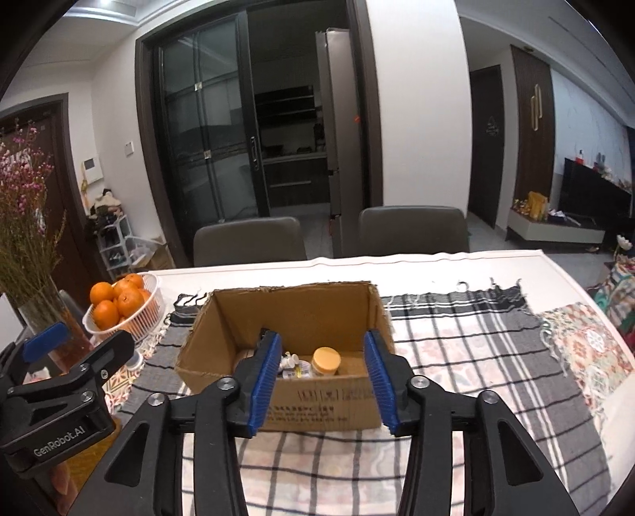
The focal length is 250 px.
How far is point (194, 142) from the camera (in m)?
1.302
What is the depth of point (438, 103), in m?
1.039
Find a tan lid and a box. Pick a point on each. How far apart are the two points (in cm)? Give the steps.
Tan lid: pixel (327, 359), depth ≈ 32.9 cm
Box: pixel (314, 316), depth ≈ 35.1 cm
Gap across the image ≈ 6.2 cm
Depth gap = 35.1 - 32.9 = 2.2 cm
Total distance = √(gap across the image² + depth gap²) = √(6.2² + 2.2²) = 6.6 cm
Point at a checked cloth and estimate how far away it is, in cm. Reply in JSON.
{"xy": [477, 341], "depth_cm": 38.0}
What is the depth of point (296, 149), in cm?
325.0
